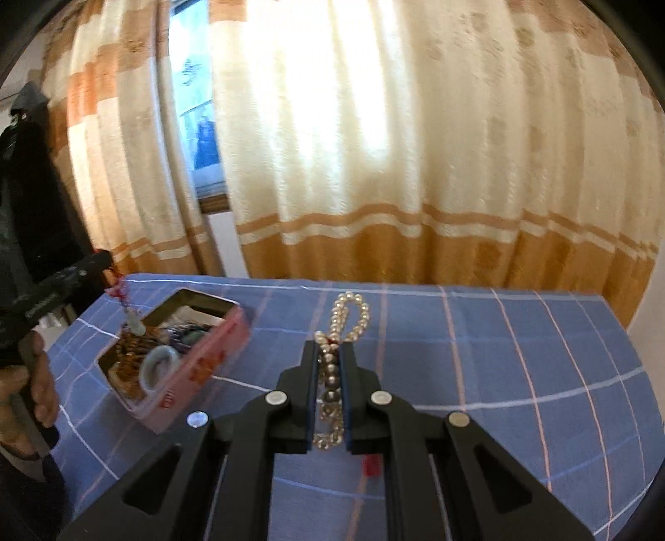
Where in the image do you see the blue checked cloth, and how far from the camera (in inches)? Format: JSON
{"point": [519, 354], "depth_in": 9.3}
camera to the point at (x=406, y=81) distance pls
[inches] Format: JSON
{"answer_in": 16.7}
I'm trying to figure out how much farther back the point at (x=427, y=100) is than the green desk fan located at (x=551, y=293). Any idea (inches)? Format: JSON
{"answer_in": null}
